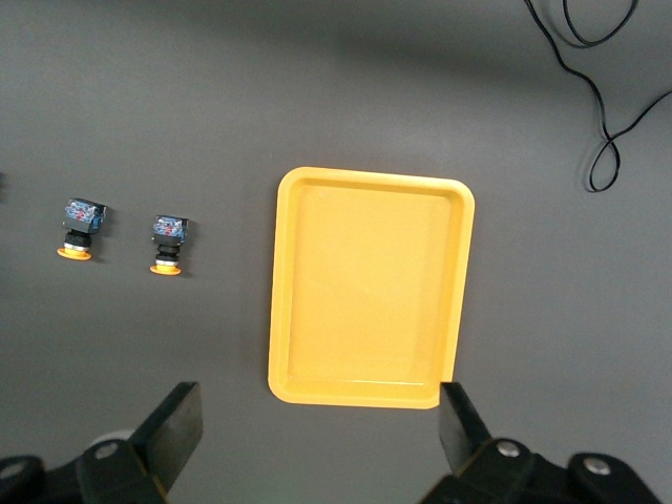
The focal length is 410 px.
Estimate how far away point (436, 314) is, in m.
0.598
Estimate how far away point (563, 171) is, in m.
0.576
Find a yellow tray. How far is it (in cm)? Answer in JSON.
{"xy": [372, 246], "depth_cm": 57.8}
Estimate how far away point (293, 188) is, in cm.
53.9
